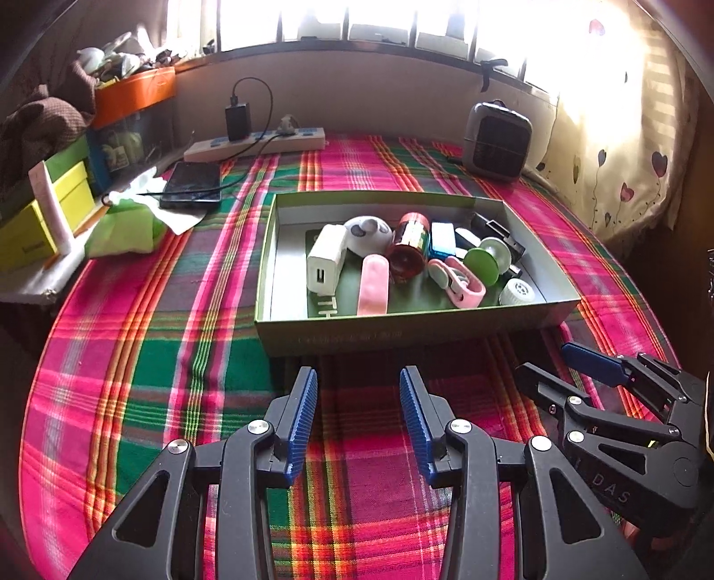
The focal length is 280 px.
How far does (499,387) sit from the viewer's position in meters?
0.156

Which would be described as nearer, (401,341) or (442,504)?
(442,504)

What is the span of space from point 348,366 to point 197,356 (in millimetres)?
98

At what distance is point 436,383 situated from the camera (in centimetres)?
15.7

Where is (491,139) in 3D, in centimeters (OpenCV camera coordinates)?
(21.9, -26.6, 34.8)

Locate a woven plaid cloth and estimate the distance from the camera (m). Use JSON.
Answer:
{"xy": [147, 339], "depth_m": 0.157}

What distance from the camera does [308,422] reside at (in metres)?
0.096

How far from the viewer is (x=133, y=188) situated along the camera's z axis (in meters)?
0.209

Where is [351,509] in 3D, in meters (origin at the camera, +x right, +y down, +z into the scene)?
(-0.002, 0.101, 0.107)

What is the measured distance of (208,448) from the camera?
70mm

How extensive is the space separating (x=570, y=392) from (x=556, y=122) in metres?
0.678

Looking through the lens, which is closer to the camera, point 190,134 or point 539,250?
point 539,250

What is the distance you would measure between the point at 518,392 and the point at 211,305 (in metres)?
0.224

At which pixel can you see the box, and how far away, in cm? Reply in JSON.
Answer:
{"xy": [402, 333], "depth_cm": 15.4}

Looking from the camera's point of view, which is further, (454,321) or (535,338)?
(535,338)

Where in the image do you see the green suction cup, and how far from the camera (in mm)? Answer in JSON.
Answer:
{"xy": [484, 263], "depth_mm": 195}

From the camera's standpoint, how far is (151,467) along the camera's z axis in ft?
0.169

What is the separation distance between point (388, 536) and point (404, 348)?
11.3cm

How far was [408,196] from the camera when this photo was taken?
0.245m

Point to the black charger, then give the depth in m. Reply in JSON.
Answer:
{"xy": [496, 230], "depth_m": 0.233}

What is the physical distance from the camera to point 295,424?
8.2 centimetres
